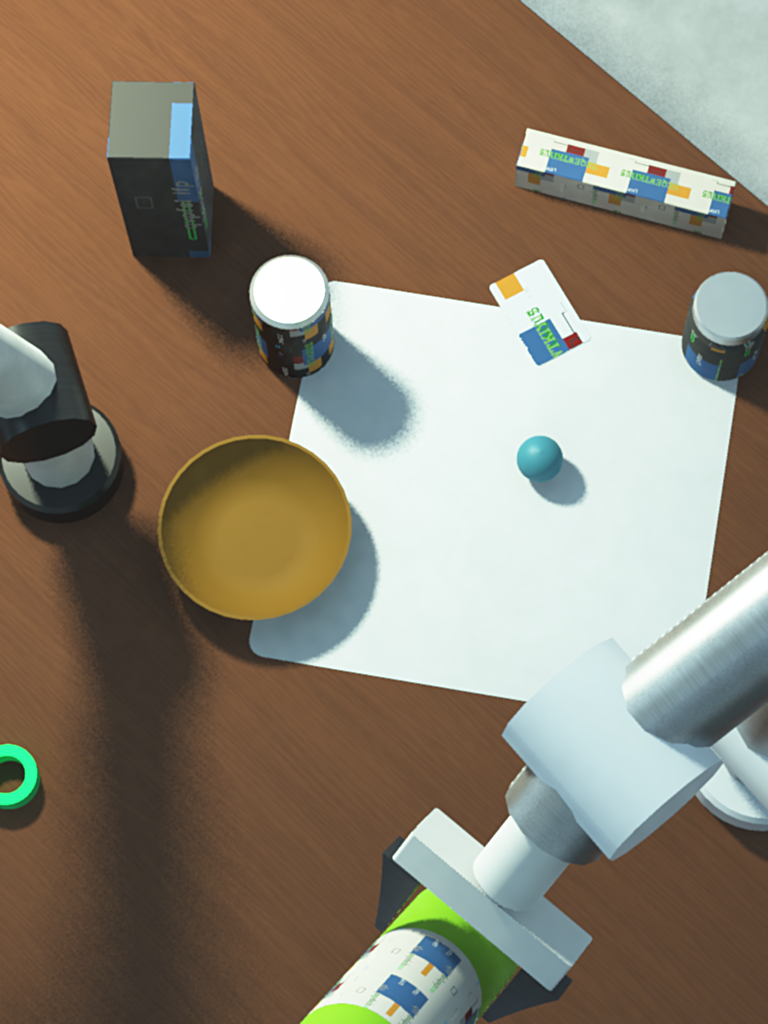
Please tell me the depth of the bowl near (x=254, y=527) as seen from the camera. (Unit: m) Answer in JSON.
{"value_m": 2.25}
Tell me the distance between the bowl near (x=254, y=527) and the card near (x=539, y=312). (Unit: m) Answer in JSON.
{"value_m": 0.31}
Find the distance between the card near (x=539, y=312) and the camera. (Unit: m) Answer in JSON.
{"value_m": 2.31}
